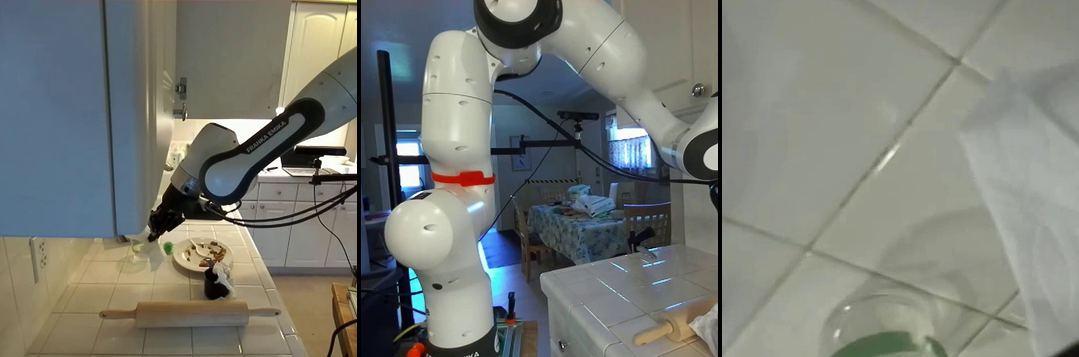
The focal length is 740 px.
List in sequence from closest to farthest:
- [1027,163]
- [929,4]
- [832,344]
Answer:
[1027,163] < [929,4] < [832,344]

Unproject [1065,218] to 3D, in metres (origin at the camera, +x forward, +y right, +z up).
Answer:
(0.179, 0.040, -0.009)

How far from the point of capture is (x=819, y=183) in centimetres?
33.5

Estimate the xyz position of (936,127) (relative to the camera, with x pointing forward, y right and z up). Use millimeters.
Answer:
(326, 16, 22)

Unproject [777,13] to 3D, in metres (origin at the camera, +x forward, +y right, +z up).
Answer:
(0.288, -0.042, 0.059)

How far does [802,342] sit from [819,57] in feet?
0.52

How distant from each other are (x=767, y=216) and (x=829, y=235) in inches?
1.10

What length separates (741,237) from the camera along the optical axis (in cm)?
34.6

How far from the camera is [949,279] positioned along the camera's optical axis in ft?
1.26

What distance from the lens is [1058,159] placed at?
0.18 metres

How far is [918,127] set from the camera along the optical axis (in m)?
0.32

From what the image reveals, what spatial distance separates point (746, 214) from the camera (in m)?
0.34

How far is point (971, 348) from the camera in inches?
16.51

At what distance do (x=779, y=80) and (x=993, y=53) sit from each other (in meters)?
0.08

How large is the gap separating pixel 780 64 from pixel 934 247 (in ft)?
0.39

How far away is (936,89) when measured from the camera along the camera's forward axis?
31.5 cm

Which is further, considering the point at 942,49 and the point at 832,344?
the point at 832,344

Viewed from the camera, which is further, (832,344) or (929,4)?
(832,344)

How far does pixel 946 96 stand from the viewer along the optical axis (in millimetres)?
317

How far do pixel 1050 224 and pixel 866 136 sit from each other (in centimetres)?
15.4

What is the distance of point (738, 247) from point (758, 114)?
6.8cm

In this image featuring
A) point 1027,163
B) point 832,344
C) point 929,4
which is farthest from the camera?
point 832,344
